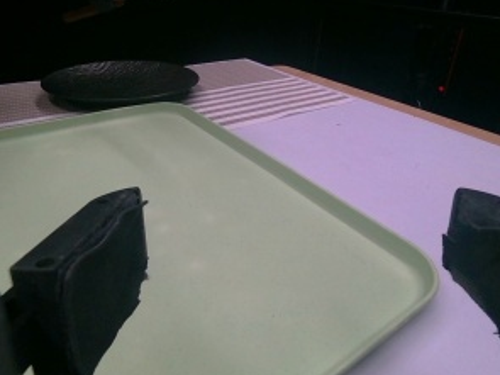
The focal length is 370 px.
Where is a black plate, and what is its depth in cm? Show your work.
Position in the image: (119, 82)
Edges: (41, 87), (198, 78)
Apparent span = √((198 − 41)² + (87 − 78)²) = 157 px
Actual span ≈ 20.8 cm
Depth = focal length × actual span ÷ apparent span = 370 × 20.8 ÷ 157 = 49.0 cm
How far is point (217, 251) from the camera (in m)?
0.24
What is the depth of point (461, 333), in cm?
19.8
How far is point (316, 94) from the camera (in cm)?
57.7
